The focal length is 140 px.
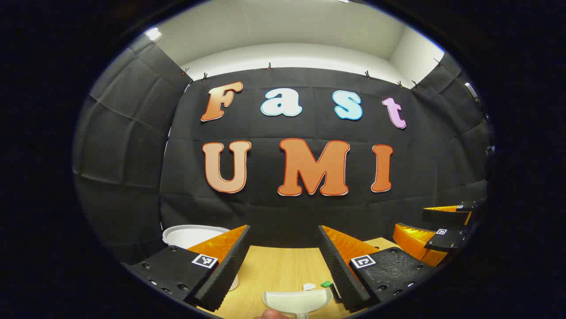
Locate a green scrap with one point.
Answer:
[326,284]

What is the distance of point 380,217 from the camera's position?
24.82 inches

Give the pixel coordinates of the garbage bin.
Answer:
[190, 235]

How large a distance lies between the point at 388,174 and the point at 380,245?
0.47 meters

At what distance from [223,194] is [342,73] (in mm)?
1239

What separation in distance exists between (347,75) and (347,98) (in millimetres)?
292

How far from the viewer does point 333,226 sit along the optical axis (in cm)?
65.2

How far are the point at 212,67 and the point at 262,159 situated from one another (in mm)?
1194

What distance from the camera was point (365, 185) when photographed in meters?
0.67

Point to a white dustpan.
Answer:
(299, 301)

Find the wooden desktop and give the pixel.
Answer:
(274, 266)

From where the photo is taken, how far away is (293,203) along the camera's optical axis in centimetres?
66.4

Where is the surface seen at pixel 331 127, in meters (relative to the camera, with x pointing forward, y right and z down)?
(0.710, 0.264, -0.210)

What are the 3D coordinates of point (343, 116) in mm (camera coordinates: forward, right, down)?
(725, 351, -298)

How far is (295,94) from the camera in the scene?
2.547ft

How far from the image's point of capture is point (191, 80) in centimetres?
87.4

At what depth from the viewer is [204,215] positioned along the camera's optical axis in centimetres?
66.2

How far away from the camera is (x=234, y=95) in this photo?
0.81 meters
